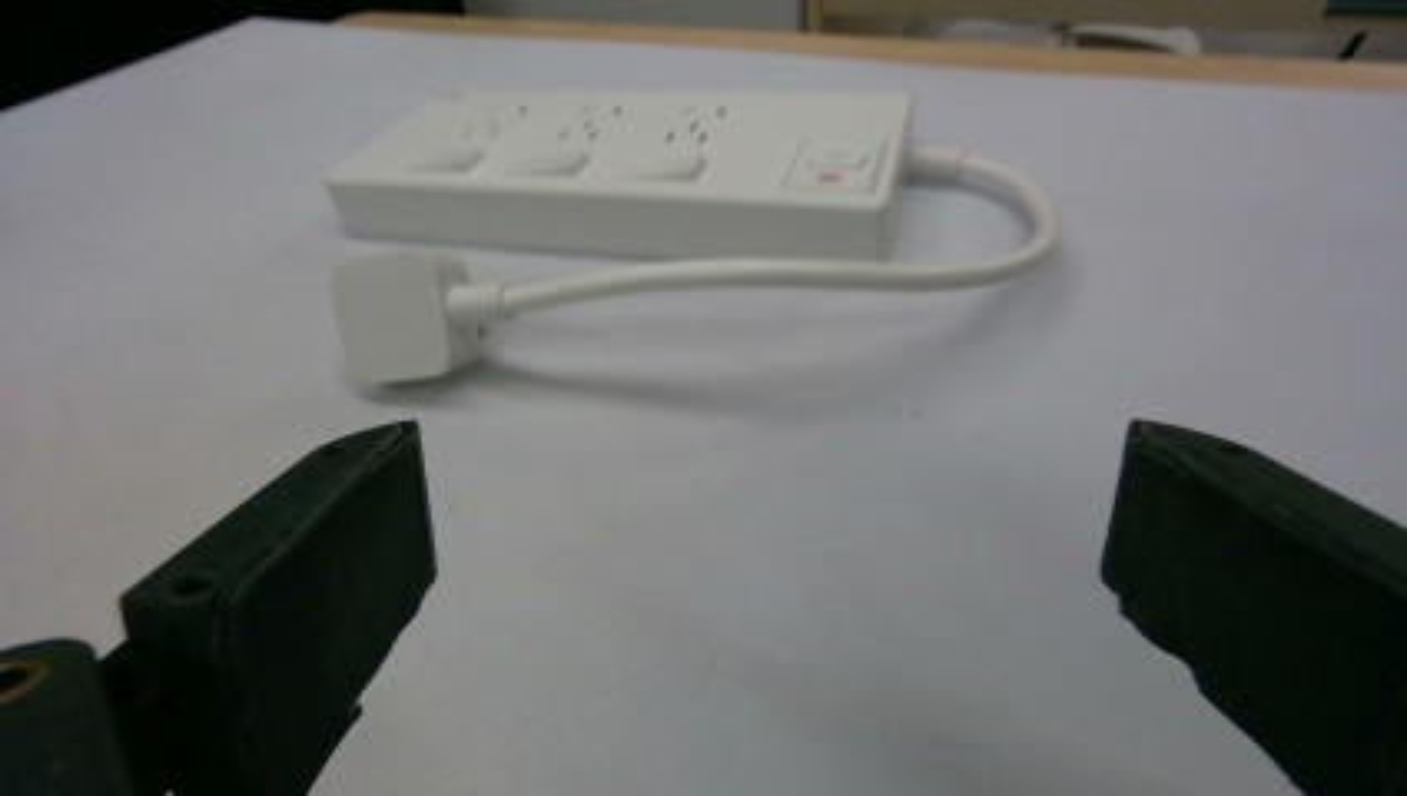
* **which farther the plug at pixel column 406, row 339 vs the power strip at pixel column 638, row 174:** The power strip.
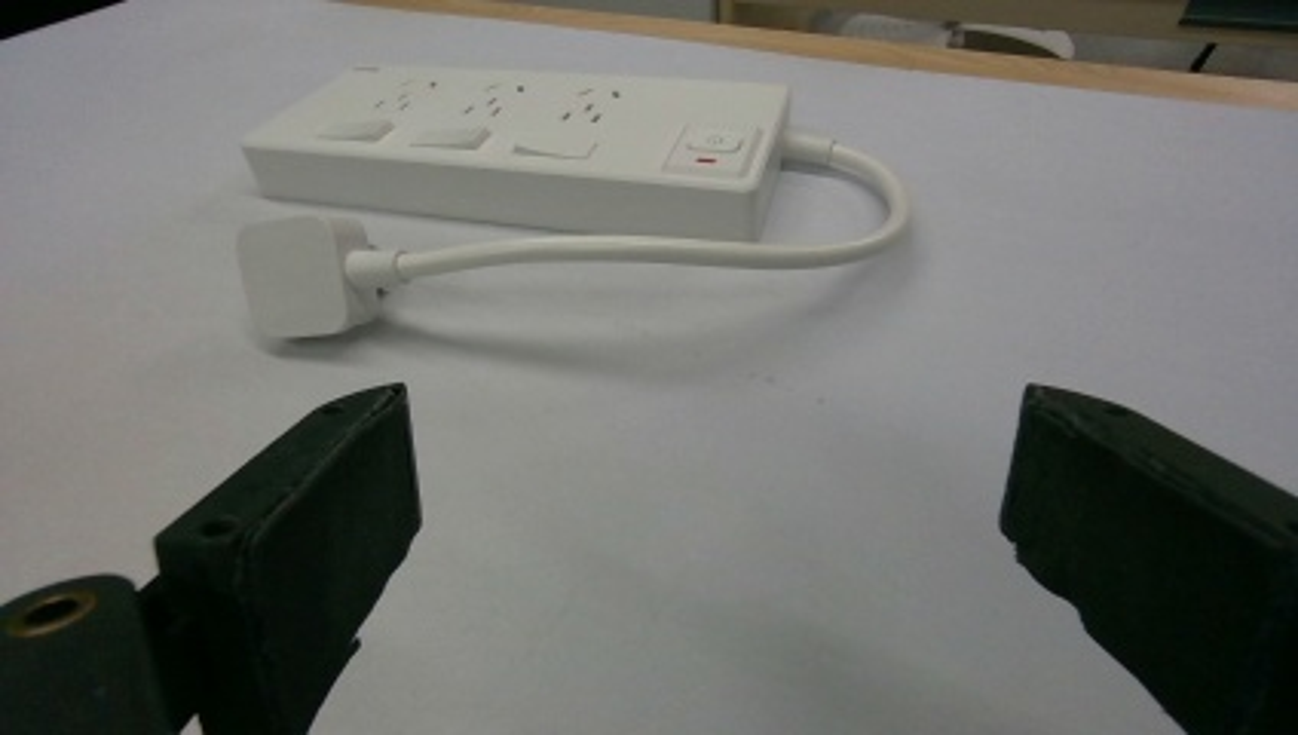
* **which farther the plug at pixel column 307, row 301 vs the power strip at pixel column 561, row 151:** The power strip.
